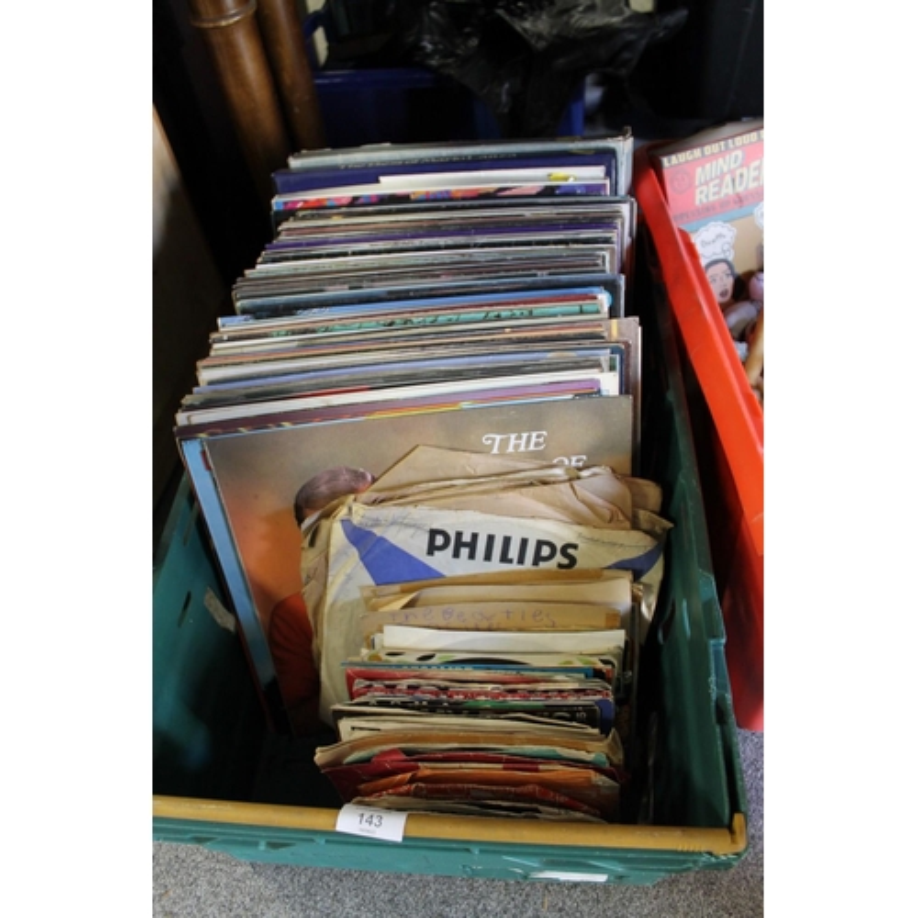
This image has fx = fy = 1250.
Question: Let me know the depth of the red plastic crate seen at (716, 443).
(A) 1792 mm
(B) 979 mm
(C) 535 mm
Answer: (B) 979 mm

